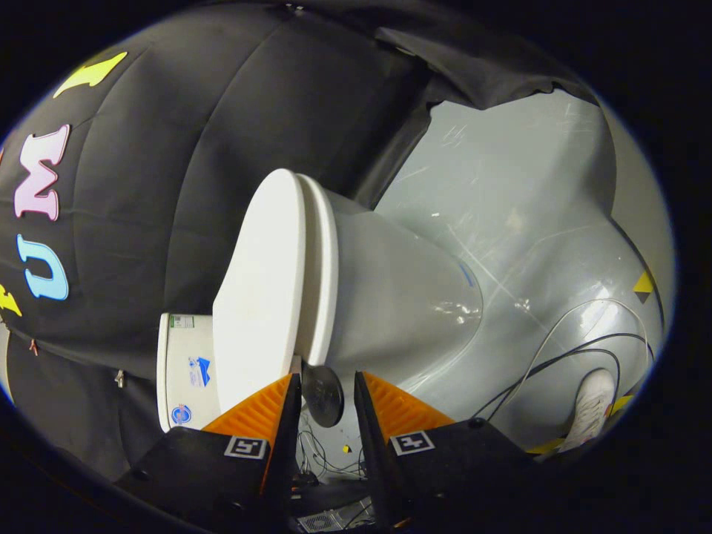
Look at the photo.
Is it the spot at x=196, y=345 or the spot at x=441, y=176 that's farther from the camera?
Options: the spot at x=196, y=345 | the spot at x=441, y=176
Answer: the spot at x=441, y=176
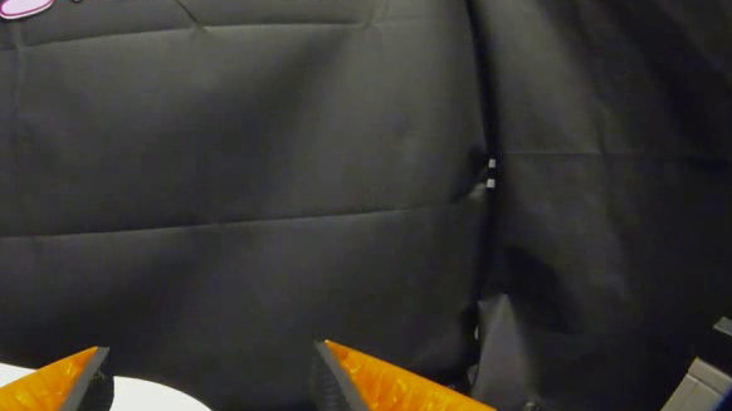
Is it the spot at x=108, y=59 or the spot at x=370, y=53 that's farther from the camera?
Options: the spot at x=108, y=59 | the spot at x=370, y=53
Answer: the spot at x=370, y=53
